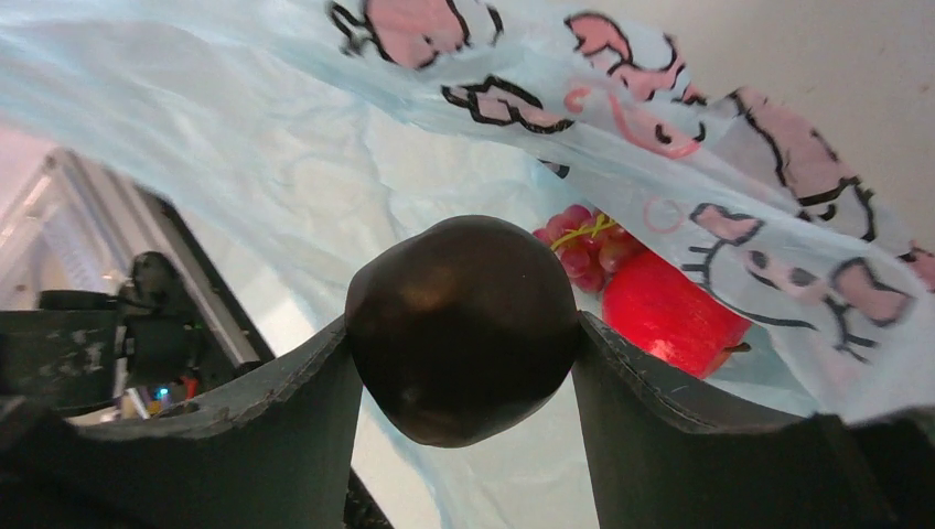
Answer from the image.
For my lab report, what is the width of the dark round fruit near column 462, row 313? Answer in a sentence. The width across the dark round fruit near column 462, row 313 works out to 58 mm.
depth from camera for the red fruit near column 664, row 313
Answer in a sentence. From where the picture was taken, the red fruit near column 664, row 313 is about 240 mm away.
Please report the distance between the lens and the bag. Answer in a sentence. Seen from the camera, the bag lies at a depth of 145 mm.
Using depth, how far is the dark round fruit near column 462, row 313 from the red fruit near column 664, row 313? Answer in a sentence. Going straight from the dark round fruit near column 462, row 313 to the red fruit near column 664, row 313 covers 165 mm.
